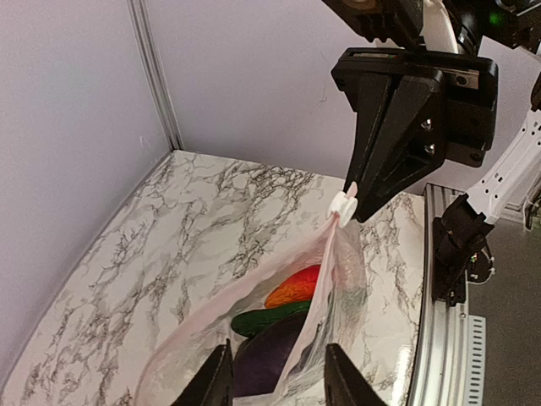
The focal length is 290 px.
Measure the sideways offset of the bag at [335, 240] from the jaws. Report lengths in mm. right by 26 millimetres
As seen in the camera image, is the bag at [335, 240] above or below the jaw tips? above
